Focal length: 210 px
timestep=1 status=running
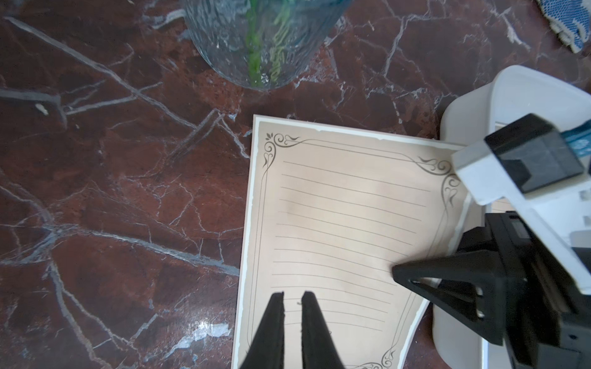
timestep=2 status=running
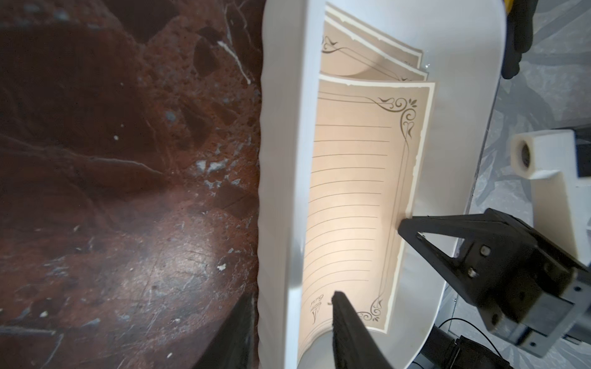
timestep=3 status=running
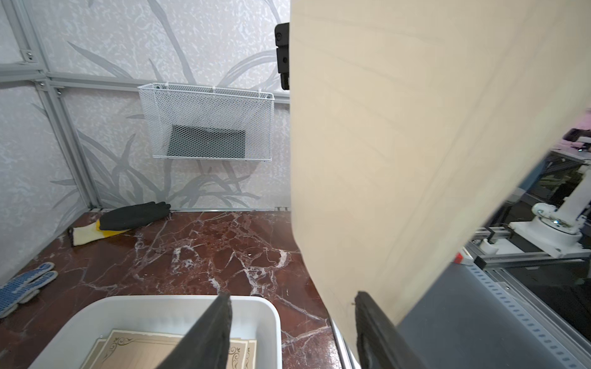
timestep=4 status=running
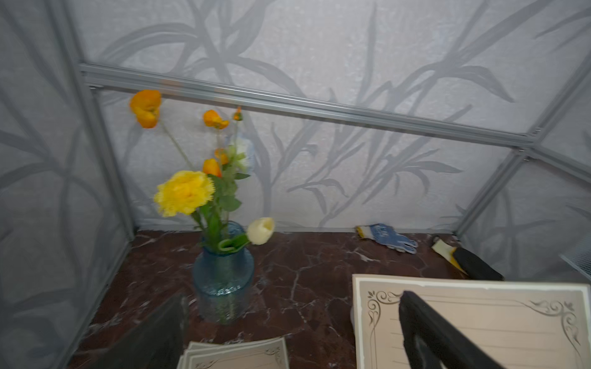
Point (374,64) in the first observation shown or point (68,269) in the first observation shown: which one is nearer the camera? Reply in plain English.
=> point (68,269) in the first observation shown
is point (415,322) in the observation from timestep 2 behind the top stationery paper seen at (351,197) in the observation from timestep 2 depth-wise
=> Yes
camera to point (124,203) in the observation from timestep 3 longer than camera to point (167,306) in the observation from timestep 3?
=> Yes
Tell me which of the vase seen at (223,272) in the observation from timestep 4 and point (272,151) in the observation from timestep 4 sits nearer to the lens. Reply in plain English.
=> Looks like the vase seen at (223,272) in the observation from timestep 4.
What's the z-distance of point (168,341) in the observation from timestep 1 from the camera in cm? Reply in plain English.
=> Somewhere near 18.1 cm.
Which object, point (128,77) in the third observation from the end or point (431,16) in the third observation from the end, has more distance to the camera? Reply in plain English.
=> Point (431,16) in the third observation from the end is farther.
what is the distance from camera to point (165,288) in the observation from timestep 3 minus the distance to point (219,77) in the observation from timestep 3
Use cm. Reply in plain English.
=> -15.7 cm.
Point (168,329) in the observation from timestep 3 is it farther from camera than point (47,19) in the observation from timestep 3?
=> No
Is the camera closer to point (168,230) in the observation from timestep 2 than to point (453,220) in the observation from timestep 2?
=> Yes
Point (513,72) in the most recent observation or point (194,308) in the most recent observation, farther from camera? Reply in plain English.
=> Farther: point (513,72) in the most recent observation
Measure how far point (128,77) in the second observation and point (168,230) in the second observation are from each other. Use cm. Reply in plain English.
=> ~8.0 cm
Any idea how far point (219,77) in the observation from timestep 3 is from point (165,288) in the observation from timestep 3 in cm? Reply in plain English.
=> Looks like 56.3 cm.
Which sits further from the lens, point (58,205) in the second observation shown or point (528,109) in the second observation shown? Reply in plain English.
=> Point (528,109) in the second observation shown is deeper.
